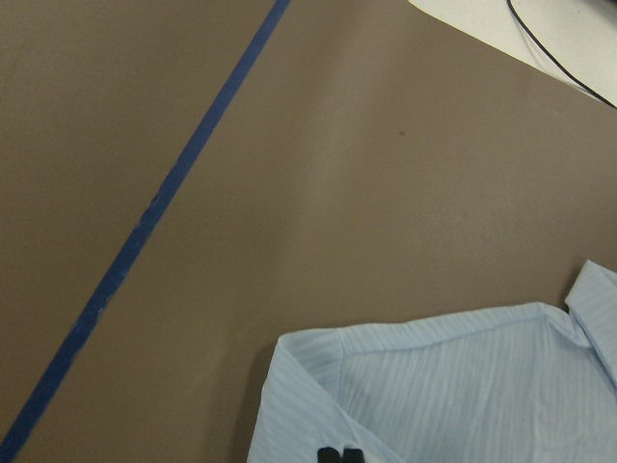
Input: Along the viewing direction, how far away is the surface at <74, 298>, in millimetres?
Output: ~243 millimetres.
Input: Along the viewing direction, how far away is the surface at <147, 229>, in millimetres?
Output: ~263 millimetres.
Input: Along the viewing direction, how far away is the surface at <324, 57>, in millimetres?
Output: ~330 millimetres.
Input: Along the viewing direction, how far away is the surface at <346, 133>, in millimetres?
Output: ~312 millimetres.
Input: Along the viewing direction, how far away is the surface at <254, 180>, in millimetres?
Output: ~287 millimetres.
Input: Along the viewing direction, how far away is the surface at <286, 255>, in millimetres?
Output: ~275 millimetres.
